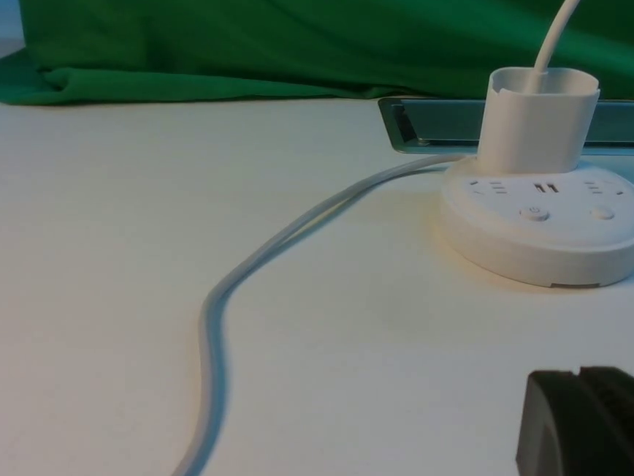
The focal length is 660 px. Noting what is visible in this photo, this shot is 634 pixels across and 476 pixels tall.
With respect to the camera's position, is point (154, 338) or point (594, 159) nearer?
point (154, 338)

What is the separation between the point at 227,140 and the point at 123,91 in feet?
0.39

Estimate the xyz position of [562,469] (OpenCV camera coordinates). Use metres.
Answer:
(0.035, 0.033, 0.092)

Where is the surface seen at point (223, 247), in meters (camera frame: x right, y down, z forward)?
(-0.059, 0.006, 0.415)

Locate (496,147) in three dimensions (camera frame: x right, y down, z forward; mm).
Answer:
(118, -60, 435)

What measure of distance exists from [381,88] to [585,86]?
0.767 feet

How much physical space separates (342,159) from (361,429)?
27.1 cm

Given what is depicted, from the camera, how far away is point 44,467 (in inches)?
10.88

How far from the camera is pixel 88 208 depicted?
1.479ft

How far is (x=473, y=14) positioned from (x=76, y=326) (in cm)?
44.1

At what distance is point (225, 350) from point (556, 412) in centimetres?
25.3

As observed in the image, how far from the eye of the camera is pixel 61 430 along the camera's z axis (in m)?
0.29

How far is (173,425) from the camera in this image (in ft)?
0.97

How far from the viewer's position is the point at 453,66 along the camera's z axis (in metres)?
0.62

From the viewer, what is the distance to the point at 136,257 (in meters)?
0.40

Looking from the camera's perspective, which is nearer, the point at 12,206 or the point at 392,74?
the point at 12,206

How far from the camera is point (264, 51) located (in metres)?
0.60

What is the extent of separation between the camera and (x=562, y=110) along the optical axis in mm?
421

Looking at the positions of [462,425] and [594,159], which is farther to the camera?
[594,159]

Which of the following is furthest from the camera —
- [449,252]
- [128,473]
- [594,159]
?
[594,159]

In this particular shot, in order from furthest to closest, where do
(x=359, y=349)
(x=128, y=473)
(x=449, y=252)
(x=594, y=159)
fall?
(x=594, y=159) > (x=449, y=252) > (x=359, y=349) > (x=128, y=473)

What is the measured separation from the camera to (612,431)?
0.10 meters

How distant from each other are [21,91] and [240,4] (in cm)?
21.1
